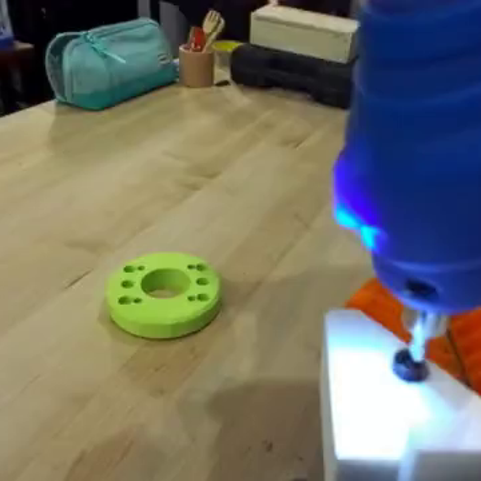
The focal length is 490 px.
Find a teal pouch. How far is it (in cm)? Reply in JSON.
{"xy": [110, 62], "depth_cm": 72.0}
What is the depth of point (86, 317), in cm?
37.8
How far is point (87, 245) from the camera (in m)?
0.45
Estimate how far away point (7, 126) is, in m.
0.64
